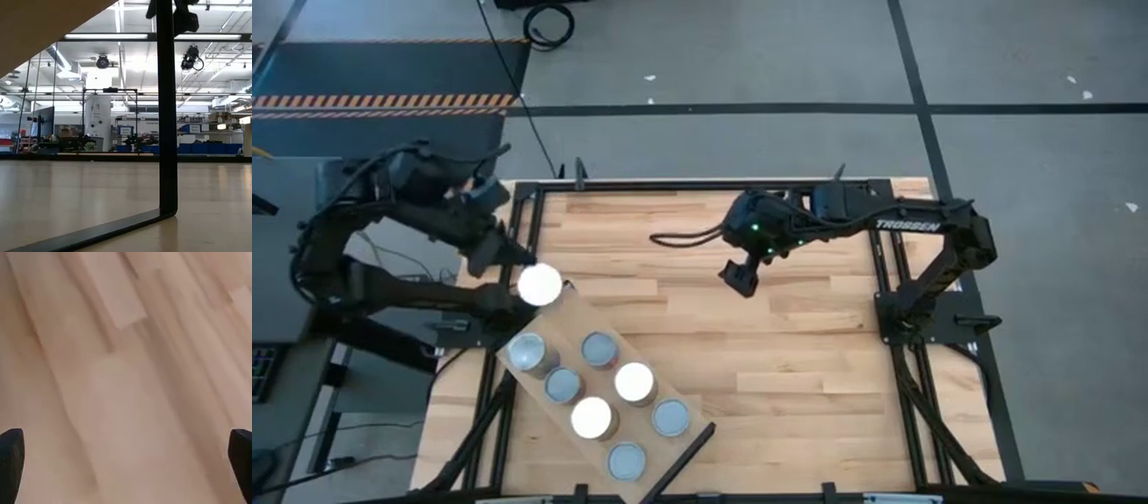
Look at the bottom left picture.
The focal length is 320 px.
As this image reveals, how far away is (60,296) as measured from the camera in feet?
1.35

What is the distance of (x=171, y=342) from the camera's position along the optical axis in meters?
0.38

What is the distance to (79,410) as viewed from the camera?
1.218ft

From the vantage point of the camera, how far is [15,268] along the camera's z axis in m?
0.43

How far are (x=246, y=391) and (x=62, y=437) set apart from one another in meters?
0.21

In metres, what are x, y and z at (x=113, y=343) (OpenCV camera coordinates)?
(-0.017, -0.042, 0.390)

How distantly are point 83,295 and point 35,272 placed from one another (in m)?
0.08

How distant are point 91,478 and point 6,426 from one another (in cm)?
12.1

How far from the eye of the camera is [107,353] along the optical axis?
387 millimetres

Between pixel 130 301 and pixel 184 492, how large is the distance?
23.0 cm

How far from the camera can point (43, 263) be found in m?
0.43

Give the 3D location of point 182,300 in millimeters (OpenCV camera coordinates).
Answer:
(67, -93, 395)

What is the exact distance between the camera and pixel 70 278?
0.42 metres

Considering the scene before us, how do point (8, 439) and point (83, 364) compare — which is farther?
point (83, 364)

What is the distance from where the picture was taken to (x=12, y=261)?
0.43m

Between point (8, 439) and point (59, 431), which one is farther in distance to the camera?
point (59, 431)

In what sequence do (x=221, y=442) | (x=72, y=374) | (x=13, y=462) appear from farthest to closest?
(x=72, y=374), (x=221, y=442), (x=13, y=462)

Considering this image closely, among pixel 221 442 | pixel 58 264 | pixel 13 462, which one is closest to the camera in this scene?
pixel 13 462

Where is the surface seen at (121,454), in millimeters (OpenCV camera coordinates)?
(-6, 85, 354)

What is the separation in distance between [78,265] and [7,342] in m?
0.14

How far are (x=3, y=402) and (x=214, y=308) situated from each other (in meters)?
0.28

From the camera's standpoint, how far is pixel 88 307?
1.329ft
